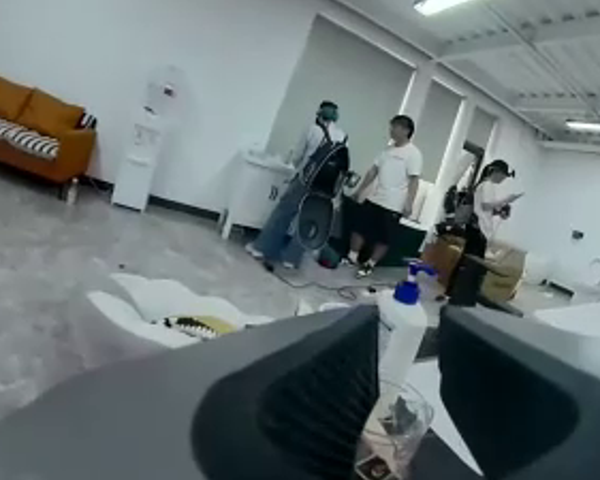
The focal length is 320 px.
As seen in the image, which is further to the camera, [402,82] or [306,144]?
[402,82]

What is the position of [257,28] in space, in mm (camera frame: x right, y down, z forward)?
(-552, -2071, 2902)

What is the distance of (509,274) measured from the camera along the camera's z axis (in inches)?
125.80

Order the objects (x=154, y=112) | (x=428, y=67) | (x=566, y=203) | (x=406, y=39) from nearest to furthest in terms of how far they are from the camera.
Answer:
(x=154, y=112)
(x=406, y=39)
(x=428, y=67)
(x=566, y=203)

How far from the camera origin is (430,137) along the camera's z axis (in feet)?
13.163

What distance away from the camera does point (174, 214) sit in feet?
10.678

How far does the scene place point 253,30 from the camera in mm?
2897

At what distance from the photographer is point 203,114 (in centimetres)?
308.4

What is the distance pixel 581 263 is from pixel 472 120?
9.675ft

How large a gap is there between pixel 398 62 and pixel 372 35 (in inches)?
20.04

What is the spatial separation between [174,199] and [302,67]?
1897mm

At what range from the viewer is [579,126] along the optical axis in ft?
10.389

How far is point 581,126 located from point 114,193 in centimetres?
562.5

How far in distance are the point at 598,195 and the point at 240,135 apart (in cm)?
517.5

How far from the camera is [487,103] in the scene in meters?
3.897

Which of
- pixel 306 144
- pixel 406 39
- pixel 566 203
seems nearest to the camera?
pixel 306 144

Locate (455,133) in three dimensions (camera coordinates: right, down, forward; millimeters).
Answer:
(2183, -1489, 4038)

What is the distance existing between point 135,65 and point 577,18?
4067mm

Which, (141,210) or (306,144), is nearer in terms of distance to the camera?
(306,144)

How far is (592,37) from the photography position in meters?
1.538

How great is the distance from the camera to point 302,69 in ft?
10.526

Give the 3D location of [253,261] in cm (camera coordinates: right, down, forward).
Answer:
(-38.2, 17.6, 278.6)

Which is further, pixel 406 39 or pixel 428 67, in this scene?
pixel 428 67
